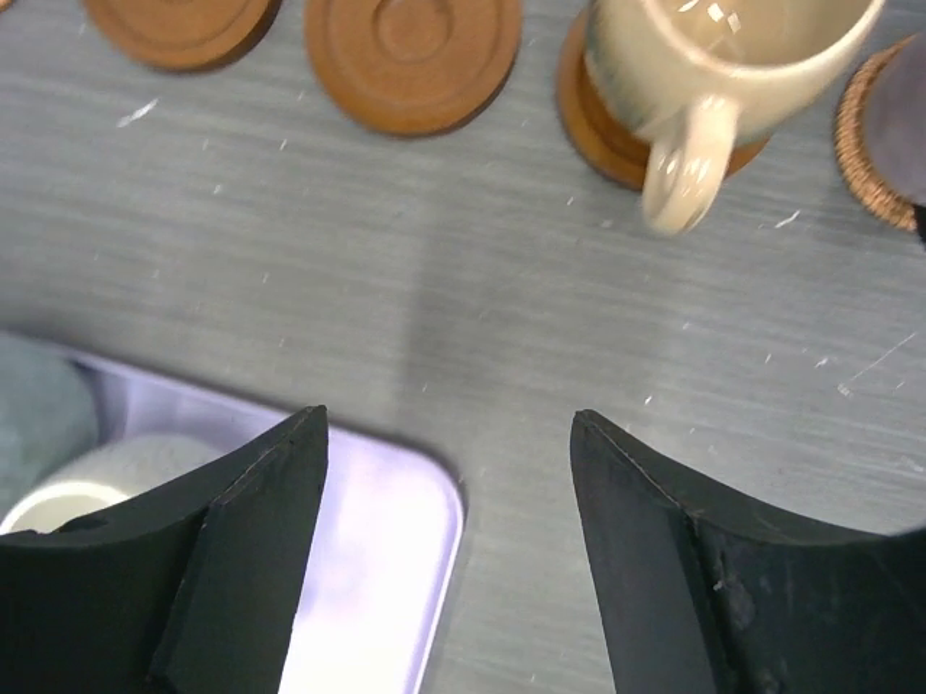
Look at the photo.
The lateral move that lines the hand up with the lavender tray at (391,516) is 3.1 cm to the left.
The axial distance from the jaws to the lavender tray is 4.2 cm.
To center on the tan cup at (699,75), the arm must translate right.
Along the tool axis, the tan cup at (699,75) sits beyond the tool tip by 11.2 cm.
